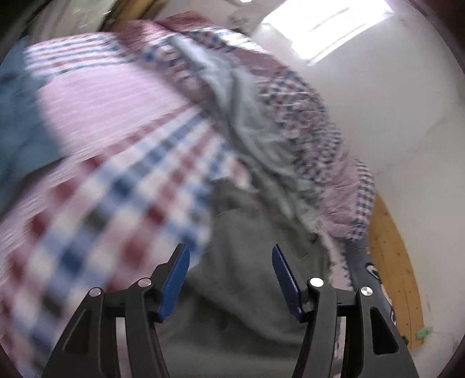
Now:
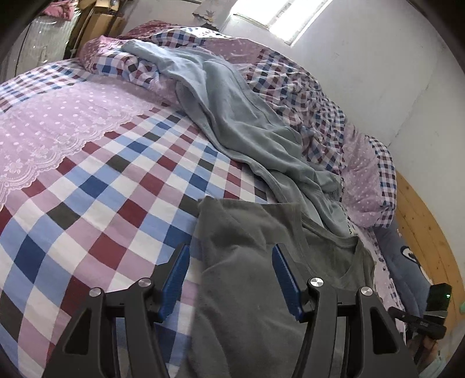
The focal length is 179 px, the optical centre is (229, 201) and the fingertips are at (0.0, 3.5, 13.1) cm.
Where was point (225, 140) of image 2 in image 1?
[234, 141]
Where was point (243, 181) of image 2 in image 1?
[241, 174]
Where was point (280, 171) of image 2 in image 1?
[268, 172]
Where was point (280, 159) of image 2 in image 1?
[272, 163]
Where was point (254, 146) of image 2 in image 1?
[253, 151]
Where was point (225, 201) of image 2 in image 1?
[225, 194]
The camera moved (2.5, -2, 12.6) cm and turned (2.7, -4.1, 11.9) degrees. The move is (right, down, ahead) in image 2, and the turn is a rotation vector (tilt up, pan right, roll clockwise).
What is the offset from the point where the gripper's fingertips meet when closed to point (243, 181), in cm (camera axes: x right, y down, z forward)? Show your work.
In image 1: (241, 174)
Lens distortion: small
Without the rotation = (241, 174) rotated by (-2.7, 4.1, -11.9) degrees = (249, 179)
Parallax in x = 249 - 243 = 6 px, too small to triangulate
Estimated depth: about 29.1 cm
Right of the camera = (x - centre x) * depth / focal length = (243 - 229) * 29.1 / 179 = 2.3 cm
Down from the camera = (y - centre y) * depth / focal length = (181 - 201) * 29.1 / 179 = -3.3 cm
Offset = (right, down, depth) - fingertips = (2.3, -3.3, 29.1) - (0.0, 3.5, 13.1) = (2.3, -6.8, 16.0) cm
Is that point where the fingertips would close? no
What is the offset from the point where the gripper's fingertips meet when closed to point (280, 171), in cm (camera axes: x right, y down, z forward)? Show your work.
In image 1: (268, 172)
Lens distortion: small
Without the rotation = (268, 172) rotated by (-2.7, 4.1, -11.9) degrees = (275, 171)
Parallax in x = 275 - 280 = -5 px, too small to triangulate
Estimated depth: about 32.7 cm
Right of the camera: about 9.7 cm
Down from the camera: about -5.9 cm
Offset = (right, down, depth) - fingertips = (9.7, -5.9, 32.7) - (0.0, 3.5, 13.1) = (9.7, -9.4, 19.6) cm
Is that point where the fingertips would close? no
